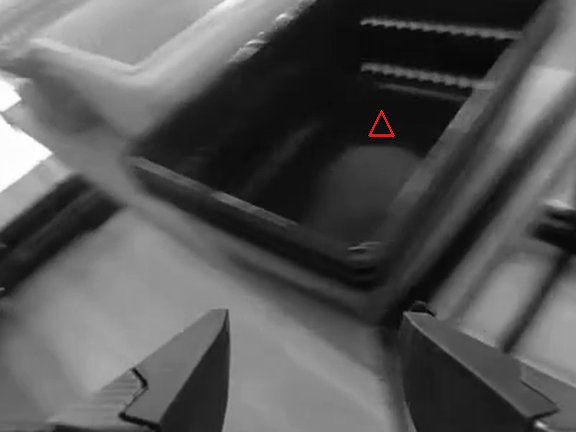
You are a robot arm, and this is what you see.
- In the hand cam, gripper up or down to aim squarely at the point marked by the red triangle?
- Up.
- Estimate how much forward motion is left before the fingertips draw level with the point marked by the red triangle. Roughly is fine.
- Roughly 158 mm.
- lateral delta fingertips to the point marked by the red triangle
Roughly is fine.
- 46 mm right.
